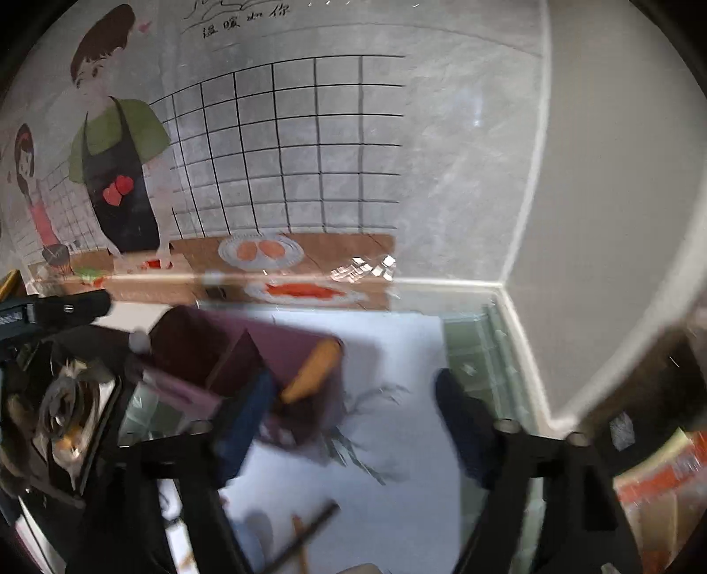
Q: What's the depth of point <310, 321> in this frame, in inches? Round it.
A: 14 inches
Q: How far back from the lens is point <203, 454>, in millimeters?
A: 62 millimeters
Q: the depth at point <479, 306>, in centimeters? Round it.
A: 33 centimeters
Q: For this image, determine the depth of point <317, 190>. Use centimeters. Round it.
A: 27 centimeters
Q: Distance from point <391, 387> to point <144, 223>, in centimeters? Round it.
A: 40 centimeters
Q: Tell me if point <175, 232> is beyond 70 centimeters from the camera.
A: nope
